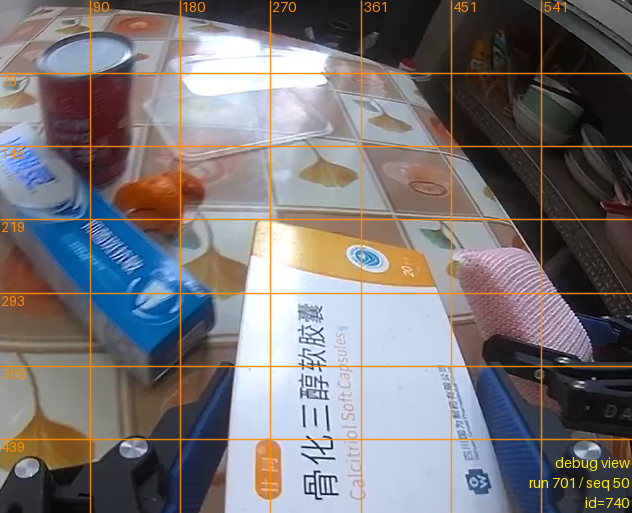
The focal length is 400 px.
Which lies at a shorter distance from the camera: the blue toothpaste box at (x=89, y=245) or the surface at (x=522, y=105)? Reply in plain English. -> That would be the blue toothpaste box at (x=89, y=245).
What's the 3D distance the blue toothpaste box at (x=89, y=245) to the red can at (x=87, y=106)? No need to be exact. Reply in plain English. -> Roughly 0.08 metres.
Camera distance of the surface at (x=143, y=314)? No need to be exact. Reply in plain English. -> About 0.16 metres.
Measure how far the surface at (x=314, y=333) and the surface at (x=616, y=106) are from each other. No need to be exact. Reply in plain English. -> It comes to 1.30 metres.
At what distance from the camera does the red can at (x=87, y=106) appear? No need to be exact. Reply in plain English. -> Approximately 0.19 metres.
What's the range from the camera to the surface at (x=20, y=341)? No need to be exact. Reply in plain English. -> 0.16 metres.
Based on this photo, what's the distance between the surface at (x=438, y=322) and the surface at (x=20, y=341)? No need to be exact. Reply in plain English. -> Approximately 0.20 metres.
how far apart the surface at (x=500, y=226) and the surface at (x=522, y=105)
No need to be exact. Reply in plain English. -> Straight line: 0.67 metres.
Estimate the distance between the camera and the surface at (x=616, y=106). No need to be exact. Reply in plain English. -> I'd estimate 0.90 metres.
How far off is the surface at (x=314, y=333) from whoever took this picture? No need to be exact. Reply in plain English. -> The surface at (x=314, y=333) sits about 0.11 metres away.
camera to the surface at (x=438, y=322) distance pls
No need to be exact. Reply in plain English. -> It's 0.12 metres away.
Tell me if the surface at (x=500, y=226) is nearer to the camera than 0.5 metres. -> Yep.
